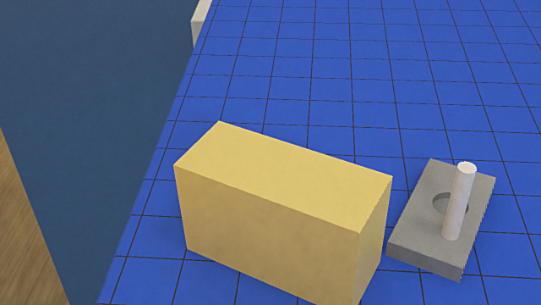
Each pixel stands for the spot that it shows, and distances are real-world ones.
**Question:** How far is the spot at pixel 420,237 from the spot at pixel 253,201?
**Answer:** Around 4.0 in

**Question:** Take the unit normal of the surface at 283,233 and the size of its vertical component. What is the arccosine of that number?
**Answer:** Around 90°

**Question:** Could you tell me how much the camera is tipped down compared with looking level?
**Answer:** Around 39°

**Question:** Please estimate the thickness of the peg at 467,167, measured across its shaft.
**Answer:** Around 0.4 in

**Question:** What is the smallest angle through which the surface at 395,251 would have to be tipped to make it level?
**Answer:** Around 90°

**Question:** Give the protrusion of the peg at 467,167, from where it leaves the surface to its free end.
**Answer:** Around 1.9 in

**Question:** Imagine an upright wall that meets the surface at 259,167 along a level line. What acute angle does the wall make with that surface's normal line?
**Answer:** Around 0°

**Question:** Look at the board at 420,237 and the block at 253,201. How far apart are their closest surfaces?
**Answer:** Around 0.2 in

